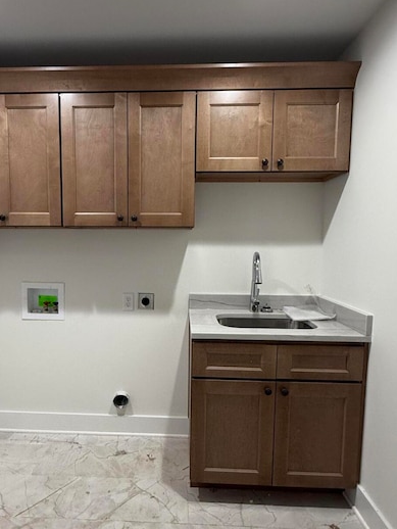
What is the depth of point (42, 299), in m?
2.455
